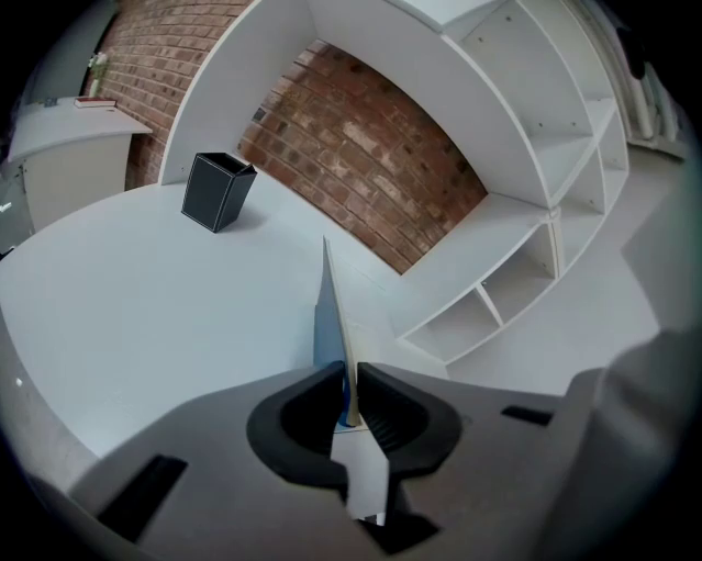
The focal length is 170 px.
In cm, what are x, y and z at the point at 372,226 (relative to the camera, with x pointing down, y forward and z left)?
(-19.5, 57.7, -7.9)

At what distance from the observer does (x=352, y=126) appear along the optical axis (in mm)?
398

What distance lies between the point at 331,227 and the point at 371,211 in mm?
160

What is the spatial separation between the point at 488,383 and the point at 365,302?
738 mm

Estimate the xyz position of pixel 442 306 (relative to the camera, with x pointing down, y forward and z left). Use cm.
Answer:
(6.6, 38.1, -22.8)

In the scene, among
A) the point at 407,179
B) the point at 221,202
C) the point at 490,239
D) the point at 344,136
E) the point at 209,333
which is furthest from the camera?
the point at 407,179

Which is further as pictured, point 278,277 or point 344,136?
point 344,136

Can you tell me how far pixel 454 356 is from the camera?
51.8 centimetres

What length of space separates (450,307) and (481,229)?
36.5cm

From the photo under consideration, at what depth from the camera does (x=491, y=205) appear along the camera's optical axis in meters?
0.385

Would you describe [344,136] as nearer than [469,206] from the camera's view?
Yes

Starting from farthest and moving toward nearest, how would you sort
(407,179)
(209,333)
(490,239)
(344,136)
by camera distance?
(407,179)
(344,136)
(490,239)
(209,333)

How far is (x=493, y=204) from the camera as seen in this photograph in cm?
37.9

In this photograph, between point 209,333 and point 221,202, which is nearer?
point 209,333

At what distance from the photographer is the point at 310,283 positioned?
1.172ft

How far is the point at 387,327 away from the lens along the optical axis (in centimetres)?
45.7

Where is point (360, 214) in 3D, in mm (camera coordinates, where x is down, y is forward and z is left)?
(-231, 555, -35)

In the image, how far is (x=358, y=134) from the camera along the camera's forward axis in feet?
1.349

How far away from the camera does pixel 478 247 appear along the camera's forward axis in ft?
1.216

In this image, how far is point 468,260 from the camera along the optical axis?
1.248 feet

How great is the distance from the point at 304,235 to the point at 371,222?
24.0 cm

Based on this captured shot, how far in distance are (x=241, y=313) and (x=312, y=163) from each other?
49.8 cm

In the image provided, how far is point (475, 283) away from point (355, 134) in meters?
0.540
